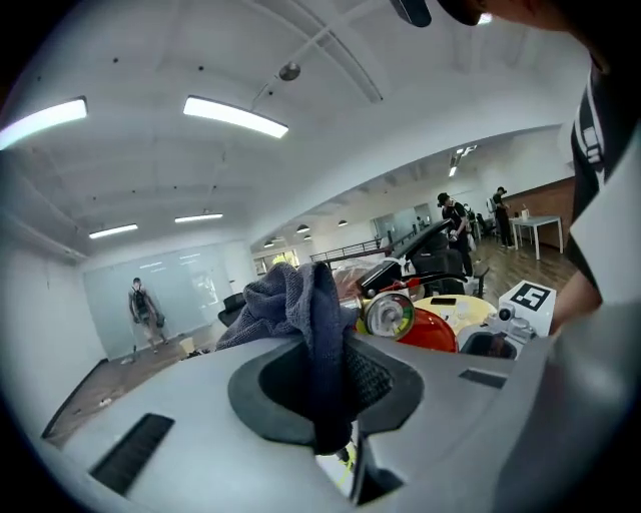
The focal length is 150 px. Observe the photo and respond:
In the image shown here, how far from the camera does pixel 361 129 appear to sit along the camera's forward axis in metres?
2.211

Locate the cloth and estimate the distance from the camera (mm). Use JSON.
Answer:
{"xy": [306, 311], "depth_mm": 89}

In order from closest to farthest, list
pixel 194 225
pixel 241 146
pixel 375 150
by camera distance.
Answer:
pixel 375 150, pixel 241 146, pixel 194 225

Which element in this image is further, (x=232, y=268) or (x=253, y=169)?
(x=232, y=268)

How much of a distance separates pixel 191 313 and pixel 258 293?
5.317 meters

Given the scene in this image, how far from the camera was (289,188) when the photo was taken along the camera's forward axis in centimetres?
355.4

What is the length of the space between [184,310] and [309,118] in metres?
5.689

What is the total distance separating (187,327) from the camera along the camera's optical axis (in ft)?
10.773

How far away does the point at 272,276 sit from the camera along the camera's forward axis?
10.4 cm

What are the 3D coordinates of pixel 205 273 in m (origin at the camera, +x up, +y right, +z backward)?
(-0.522, -3.674, -4.104)

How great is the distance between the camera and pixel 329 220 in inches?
221.39

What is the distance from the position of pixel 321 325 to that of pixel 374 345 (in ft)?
0.113

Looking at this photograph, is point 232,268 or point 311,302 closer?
point 311,302

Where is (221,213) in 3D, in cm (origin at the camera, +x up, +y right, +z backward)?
(118.1, -276.0, -366.2)

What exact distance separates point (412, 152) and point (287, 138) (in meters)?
2.469

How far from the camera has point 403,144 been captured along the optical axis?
1939mm

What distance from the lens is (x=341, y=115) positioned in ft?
7.448

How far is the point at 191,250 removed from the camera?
389.2 cm
